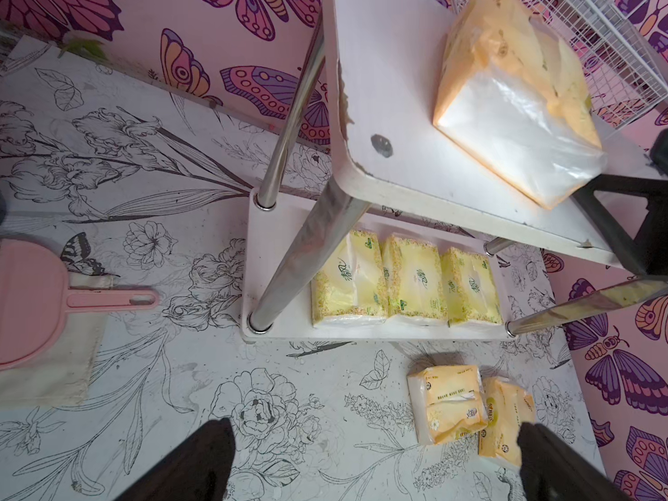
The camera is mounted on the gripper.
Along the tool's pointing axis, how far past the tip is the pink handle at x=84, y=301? 217mm
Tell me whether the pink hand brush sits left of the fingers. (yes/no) yes
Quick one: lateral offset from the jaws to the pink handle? left: 317mm
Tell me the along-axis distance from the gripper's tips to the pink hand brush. 192mm
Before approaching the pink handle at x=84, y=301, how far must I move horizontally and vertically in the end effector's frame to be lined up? left: 317mm, down: 93mm
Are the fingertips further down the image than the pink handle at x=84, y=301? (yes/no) yes
